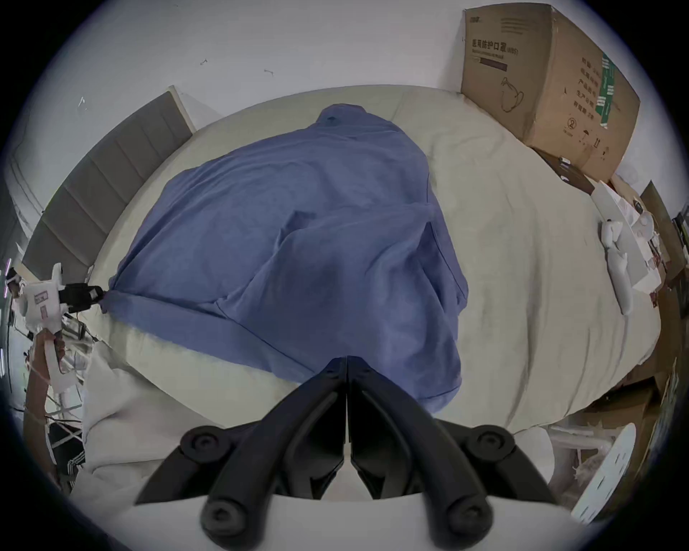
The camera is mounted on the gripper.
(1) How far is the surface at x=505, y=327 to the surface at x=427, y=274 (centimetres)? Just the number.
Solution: 9.9
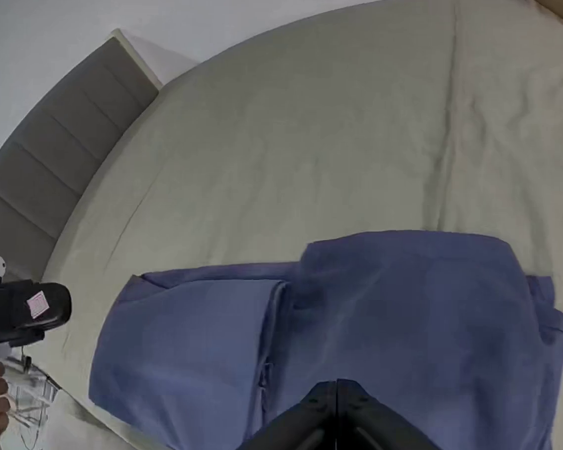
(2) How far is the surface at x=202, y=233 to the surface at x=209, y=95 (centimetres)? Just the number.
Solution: 46.9
